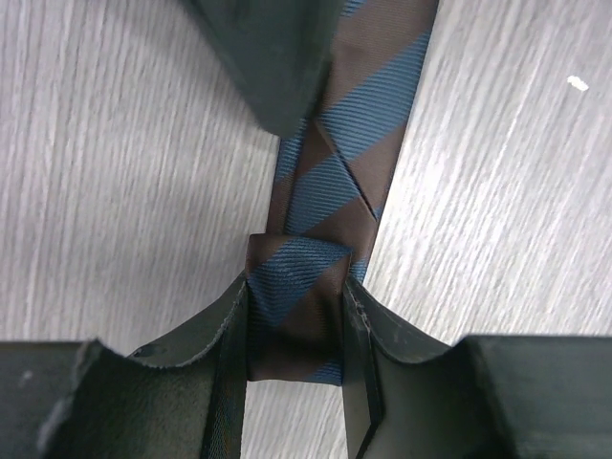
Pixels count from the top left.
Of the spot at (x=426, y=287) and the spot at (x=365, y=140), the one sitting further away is the spot at (x=426, y=287).
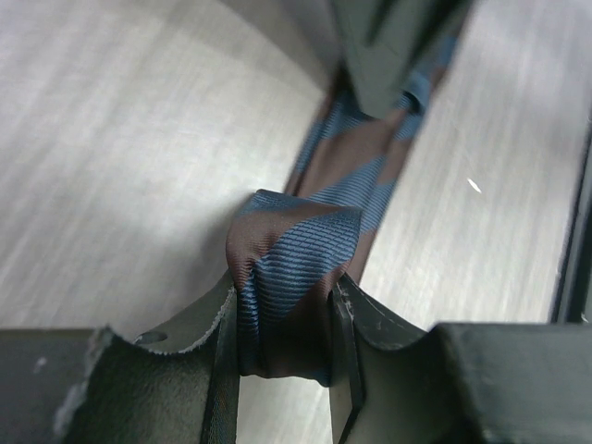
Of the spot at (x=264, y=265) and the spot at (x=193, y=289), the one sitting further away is the spot at (x=193, y=289).
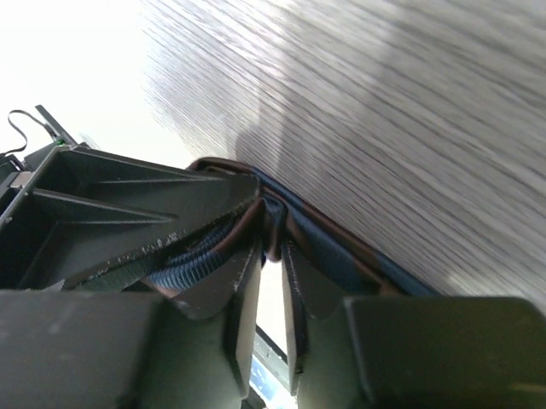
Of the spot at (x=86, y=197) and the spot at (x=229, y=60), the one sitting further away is the spot at (x=86, y=197).
